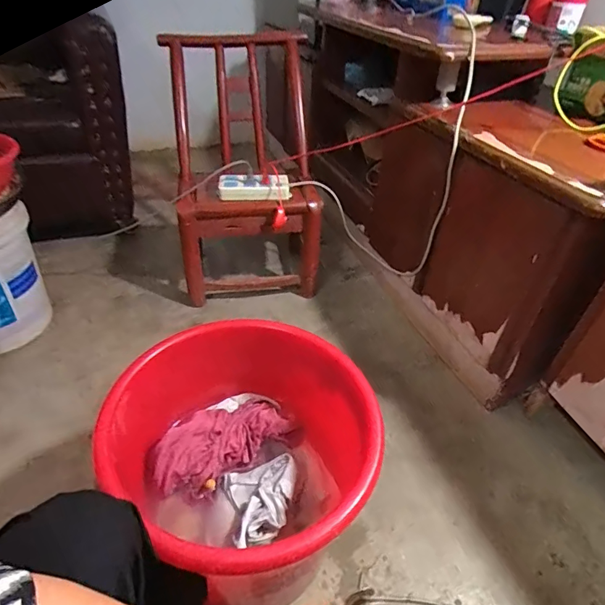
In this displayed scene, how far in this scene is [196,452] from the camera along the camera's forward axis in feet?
2.189

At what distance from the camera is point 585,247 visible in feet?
2.331

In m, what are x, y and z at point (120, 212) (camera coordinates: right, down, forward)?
(-0.559, -0.277, 1.335)

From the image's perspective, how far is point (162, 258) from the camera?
4.085ft

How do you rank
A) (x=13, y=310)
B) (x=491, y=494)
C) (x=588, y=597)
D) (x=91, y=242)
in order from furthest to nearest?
1. (x=91, y=242)
2. (x=13, y=310)
3. (x=491, y=494)
4. (x=588, y=597)

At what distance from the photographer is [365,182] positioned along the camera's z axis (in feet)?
4.757

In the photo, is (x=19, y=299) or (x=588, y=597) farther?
(x=19, y=299)

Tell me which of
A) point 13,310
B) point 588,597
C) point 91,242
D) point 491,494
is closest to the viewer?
point 588,597

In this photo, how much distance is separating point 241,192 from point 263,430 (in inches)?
26.70

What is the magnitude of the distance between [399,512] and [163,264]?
0.881 meters

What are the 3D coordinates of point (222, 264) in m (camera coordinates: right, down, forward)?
(-0.273, -0.130, 1.487)

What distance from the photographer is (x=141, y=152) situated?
188.4cm

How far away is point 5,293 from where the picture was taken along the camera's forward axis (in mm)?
978

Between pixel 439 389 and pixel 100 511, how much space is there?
85.1 cm

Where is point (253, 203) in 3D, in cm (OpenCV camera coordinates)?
(-12.7, -25.7, 113.0)

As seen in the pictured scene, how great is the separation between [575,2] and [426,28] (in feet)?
1.195

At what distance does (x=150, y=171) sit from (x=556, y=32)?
1.542 meters

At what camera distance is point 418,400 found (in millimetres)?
1049

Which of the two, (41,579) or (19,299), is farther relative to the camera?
(19,299)

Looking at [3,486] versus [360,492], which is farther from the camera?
[3,486]

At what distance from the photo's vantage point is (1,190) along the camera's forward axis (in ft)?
3.071

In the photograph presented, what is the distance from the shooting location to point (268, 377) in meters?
0.786

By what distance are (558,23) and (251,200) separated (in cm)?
88.7
